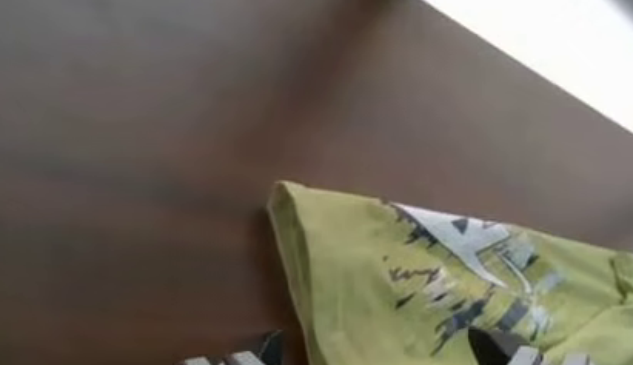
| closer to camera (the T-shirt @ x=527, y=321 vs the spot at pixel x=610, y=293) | the T-shirt @ x=527, y=321 |
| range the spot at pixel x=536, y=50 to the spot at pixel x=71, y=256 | 95.1cm |
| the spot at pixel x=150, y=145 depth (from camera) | 24.9cm |
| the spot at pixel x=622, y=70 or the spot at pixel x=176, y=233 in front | the spot at pixel x=176, y=233 |
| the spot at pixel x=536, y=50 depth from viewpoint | 94.8cm |
